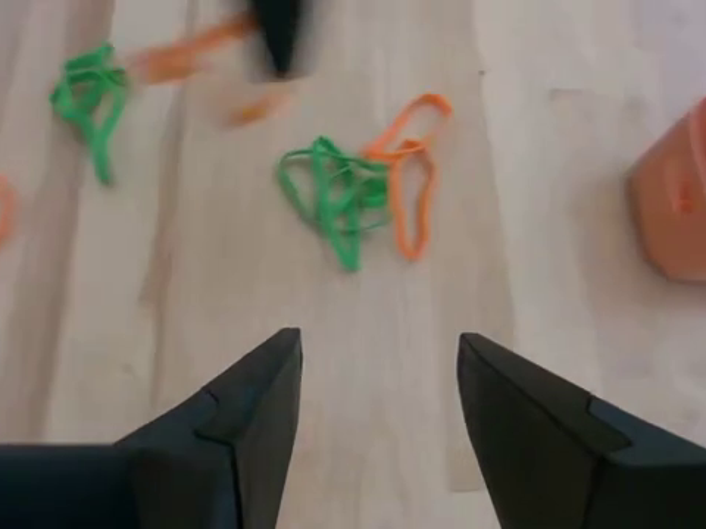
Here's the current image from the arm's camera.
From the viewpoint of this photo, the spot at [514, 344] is 26.5 centimetres away.
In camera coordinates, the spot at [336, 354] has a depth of 24.4 centimetres.
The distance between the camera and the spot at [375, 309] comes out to 25.5 centimetres.
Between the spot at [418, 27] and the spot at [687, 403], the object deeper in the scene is the spot at [418, 27].
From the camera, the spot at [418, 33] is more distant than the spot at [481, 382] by 22.8 centimetres.
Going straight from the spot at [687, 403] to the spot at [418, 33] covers 28.1 centimetres.
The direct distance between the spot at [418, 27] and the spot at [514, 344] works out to 21.8 centimetres.
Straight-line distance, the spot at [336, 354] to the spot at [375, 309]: 3.3 centimetres.
